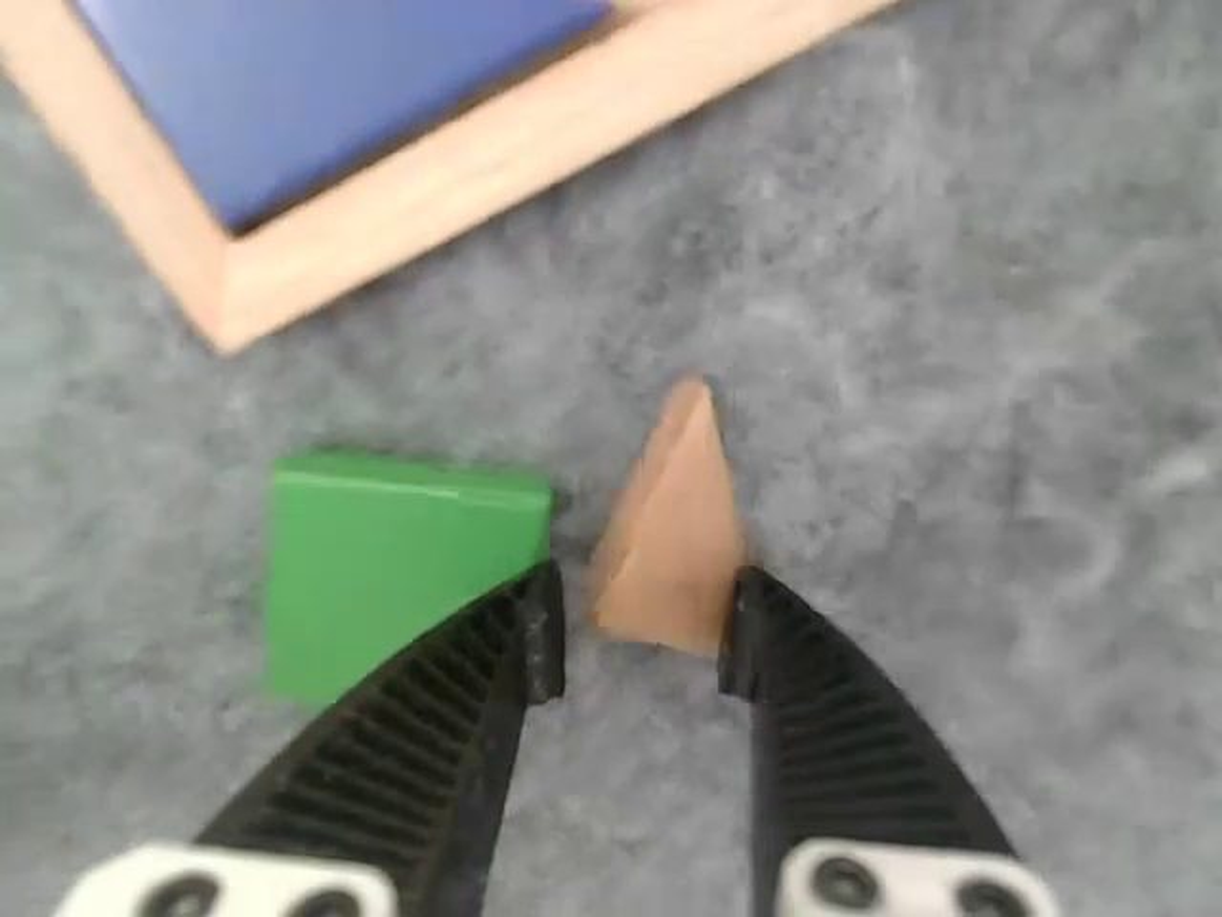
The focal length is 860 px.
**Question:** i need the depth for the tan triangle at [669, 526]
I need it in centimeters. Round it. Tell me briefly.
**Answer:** The distance between the lens and the tan triangle at [669, 526] is 12 cm.

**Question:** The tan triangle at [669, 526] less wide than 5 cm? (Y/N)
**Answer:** Y

